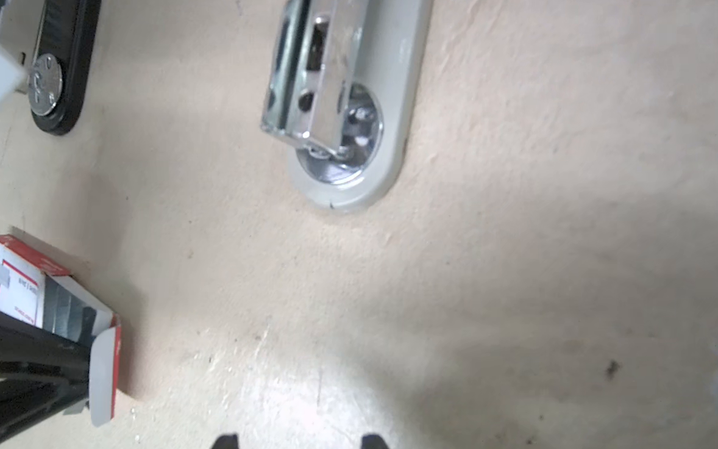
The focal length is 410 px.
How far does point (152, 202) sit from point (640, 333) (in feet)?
0.540

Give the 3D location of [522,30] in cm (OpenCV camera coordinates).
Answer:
(4.1, -4.7, 11.5)

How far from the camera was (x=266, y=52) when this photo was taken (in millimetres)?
145

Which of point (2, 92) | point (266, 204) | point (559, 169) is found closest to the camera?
point (2, 92)

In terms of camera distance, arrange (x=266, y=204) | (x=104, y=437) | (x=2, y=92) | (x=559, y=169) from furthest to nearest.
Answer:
(x=104, y=437) > (x=266, y=204) > (x=559, y=169) > (x=2, y=92)

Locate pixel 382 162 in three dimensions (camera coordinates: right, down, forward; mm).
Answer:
(6, -17, 121)

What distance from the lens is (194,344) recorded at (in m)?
0.151

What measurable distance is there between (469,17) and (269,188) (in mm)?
77

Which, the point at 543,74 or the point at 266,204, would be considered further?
the point at 266,204

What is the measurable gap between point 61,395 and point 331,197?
0.120 metres

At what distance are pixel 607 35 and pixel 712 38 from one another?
0.019m

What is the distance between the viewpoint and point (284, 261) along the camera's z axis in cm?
13.7

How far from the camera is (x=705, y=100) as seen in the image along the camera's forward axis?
0.330 feet

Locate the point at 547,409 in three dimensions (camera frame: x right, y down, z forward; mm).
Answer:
(44, 42, 107)

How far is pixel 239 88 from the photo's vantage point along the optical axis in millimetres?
149

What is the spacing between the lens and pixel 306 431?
5.16 inches

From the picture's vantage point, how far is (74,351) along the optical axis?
0.136 meters

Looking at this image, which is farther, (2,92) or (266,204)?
(266,204)

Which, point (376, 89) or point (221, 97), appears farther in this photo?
point (221, 97)

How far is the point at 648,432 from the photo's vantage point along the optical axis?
10.0 cm

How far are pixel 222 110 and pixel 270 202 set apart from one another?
0.133 feet

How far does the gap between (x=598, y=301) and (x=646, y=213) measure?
2.1 centimetres

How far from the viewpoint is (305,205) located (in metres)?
0.136
